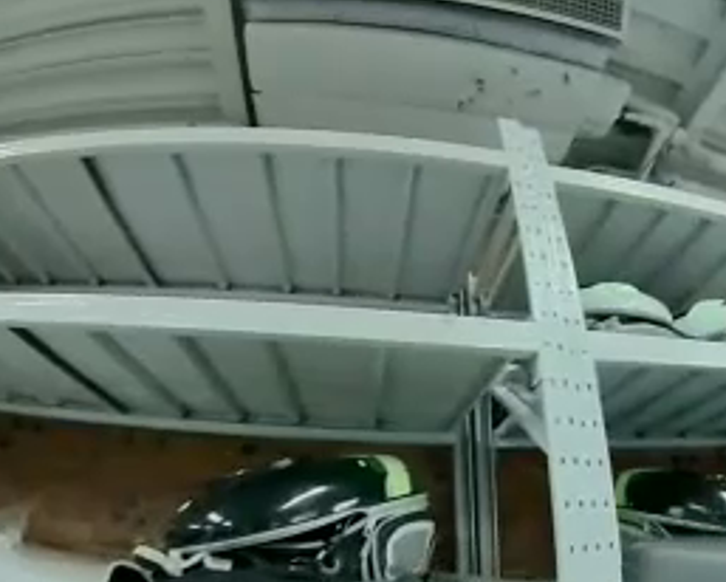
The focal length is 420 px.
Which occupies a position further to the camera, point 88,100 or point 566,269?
point 88,100

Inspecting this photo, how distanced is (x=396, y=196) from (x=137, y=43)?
59.09 inches

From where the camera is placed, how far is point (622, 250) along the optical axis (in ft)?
3.379

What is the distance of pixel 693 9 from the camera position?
50.07 inches

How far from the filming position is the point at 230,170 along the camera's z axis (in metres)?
0.937

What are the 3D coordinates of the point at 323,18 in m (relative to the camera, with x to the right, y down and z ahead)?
(-0.144, -0.908, 1.342)

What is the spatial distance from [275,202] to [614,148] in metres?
1.442

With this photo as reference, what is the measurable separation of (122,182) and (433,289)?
881mm

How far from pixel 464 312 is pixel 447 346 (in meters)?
0.735

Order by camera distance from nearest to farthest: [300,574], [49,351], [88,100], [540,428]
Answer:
[300,574] < [540,428] < [49,351] < [88,100]

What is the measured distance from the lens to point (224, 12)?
1.371 metres

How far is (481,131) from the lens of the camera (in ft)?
5.118

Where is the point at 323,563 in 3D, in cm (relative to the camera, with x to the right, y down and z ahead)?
(-5.6, 33.5, 46.0)

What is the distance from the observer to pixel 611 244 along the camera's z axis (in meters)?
1.019

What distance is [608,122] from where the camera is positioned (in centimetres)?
143.3

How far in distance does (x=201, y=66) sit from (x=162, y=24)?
0.795ft

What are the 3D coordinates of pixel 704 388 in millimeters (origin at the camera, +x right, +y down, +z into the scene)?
(783, 199, 776)

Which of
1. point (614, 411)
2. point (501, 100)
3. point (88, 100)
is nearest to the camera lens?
point (614, 411)

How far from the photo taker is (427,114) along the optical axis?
1532 millimetres

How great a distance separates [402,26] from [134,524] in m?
1.704

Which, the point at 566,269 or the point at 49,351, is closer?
the point at 566,269

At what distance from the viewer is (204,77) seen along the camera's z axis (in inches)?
70.95

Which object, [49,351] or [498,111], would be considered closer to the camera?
[49,351]
